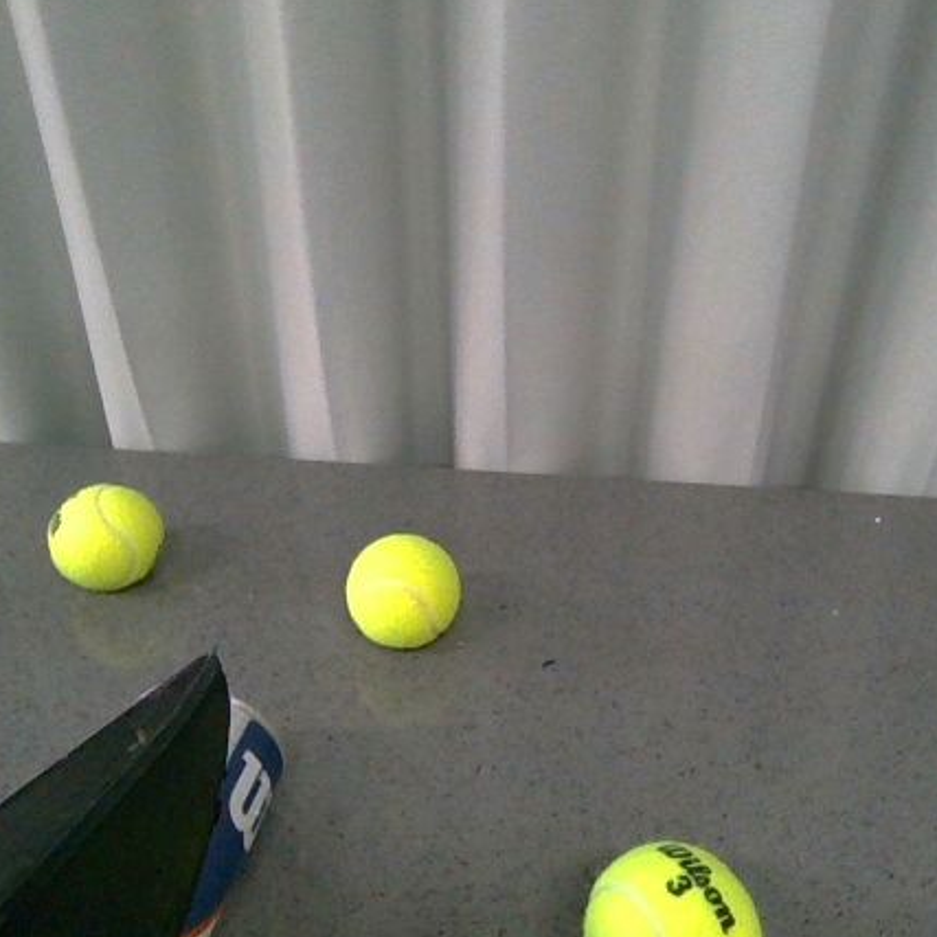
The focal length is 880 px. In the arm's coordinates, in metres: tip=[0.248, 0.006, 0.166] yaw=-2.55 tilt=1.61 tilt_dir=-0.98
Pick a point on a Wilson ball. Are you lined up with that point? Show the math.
Wilson ball: pixel (676, 924)
Where the gripper would land, going straight down: below the image
Offset right in the image: about 0.047 m
Offset up in the image: about 0.119 m
Image right, in the arm's axes = (cos(yaw), sin(yaw)) = (cos(-2.55), sin(-2.55)) = (-0.830, -0.558)
Image up, in the arm's axes = (-sin(yaw), cos(yaw)) = (0.558, -0.830)
Move = offset right * image right + offset up * image up = 0.047 * (-0.830, -0.558) + 0.119 * (0.558, -0.830) = (0.027, -0.125) m
Goal = tip + move = (0.248, 0.006) + (0.027, -0.125) = (0.275, -0.119) m
Length of the move = sqrt(0.027^2 + (-0.125)^2) = 0.128 m
Lined up (within 0.02 m)? 0.128 >= 0.02, so no
